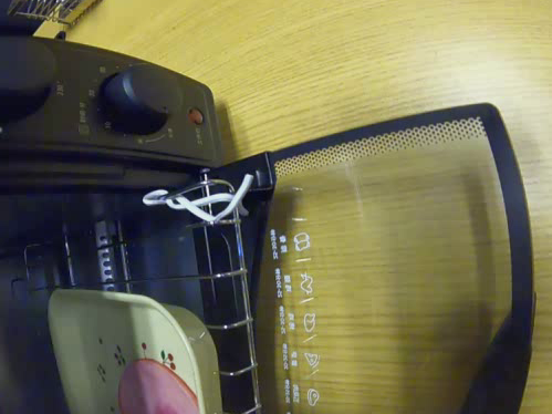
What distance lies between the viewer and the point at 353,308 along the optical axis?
7.54 inches

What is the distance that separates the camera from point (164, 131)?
0.542 feet

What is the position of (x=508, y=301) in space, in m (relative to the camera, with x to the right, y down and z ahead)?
(0.125, 0.044, 0.156)

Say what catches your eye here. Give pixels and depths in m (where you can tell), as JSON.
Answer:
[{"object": "white tie", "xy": [204, 206]}, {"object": "wire rack", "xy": [236, 327]}, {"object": "table", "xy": [418, 28]}, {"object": "black toaster oven", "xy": [53, 105], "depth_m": 0.117}, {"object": "pale green plate", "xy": [120, 348]}]

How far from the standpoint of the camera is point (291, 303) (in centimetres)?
20.7

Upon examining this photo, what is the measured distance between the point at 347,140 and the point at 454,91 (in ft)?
0.24

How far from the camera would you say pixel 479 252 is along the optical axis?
16.5cm

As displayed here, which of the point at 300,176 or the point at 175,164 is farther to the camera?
the point at 300,176

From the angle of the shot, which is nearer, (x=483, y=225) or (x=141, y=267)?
(x=483, y=225)

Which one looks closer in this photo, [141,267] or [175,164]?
[175,164]

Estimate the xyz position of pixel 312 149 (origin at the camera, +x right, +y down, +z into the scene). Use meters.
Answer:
(0.022, -0.038, 0.208)

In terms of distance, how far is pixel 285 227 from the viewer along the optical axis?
21.2 centimetres

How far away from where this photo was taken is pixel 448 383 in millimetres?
162

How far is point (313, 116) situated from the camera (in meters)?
0.21

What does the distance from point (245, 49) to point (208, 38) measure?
0.123ft

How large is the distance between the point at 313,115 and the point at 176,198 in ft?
0.34

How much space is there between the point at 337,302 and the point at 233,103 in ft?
0.52

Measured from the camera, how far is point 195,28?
25.3 cm
